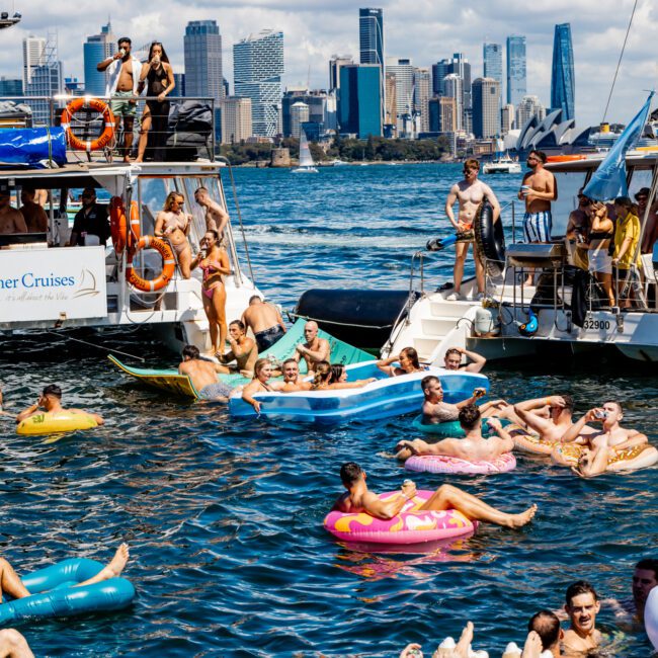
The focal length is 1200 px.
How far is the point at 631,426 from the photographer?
52.3 ft

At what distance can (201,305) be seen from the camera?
20.7 metres

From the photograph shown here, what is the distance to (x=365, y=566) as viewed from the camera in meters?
11.1

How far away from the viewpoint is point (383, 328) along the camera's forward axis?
20.6 m

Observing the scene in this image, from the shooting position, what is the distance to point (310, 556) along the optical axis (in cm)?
1137

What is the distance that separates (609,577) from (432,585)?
1589 mm

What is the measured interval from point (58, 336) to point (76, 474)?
31.4 feet

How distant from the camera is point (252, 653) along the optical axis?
9414mm

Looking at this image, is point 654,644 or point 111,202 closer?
point 654,644

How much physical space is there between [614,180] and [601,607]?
922 centimetres

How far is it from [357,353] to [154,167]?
464 cm

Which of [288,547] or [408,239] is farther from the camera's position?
[408,239]

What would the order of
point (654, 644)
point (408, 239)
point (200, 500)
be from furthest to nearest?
point (408, 239) > point (200, 500) > point (654, 644)

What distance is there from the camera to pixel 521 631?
9648mm

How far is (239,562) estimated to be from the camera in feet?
37.3

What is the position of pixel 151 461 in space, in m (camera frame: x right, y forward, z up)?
(-2.19, 14.82, -1.63)

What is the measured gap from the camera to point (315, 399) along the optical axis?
53.4ft

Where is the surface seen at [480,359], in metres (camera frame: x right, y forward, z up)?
(2.20, 17.52, -0.45)

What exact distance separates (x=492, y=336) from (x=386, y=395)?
307cm

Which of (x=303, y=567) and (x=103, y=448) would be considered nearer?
(x=303, y=567)

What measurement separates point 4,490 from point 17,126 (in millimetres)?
9803

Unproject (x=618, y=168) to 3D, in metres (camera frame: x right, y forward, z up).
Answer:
(4.26, 17.75, 2.37)

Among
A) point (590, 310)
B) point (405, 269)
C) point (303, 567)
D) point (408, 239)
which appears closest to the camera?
point (303, 567)
